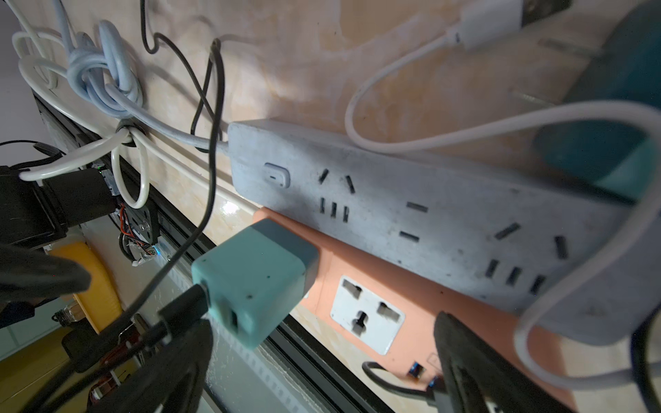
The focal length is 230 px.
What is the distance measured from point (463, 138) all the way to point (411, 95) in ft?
0.094

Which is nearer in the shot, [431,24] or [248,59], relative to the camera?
[431,24]

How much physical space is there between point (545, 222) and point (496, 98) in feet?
0.152

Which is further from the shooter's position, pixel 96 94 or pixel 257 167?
pixel 96 94

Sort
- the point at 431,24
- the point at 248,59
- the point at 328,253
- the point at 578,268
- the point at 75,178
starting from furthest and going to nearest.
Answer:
1. the point at 75,178
2. the point at 248,59
3. the point at 328,253
4. the point at 431,24
5. the point at 578,268

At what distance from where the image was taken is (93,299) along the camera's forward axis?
57.9 cm

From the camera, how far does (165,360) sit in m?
0.071

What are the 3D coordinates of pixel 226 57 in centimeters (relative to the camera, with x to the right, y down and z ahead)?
(-6.5, -8.9, 15.4)

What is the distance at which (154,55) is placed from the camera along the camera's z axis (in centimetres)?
19.6

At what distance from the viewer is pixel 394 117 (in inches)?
4.36

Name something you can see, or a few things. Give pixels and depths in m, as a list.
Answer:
- laptop charger [254,278]: 0.100 m
- orange power strip [393,272]: 0.111 m

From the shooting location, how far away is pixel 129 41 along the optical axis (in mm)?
209

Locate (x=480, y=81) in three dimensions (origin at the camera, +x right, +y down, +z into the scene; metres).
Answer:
(0.061, -0.043, 0.090)

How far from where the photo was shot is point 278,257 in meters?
0.111

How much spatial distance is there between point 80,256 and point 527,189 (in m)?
0.845

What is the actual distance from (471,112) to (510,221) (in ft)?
0.143

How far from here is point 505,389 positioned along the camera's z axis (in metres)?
0.061

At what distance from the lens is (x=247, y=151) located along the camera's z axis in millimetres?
133
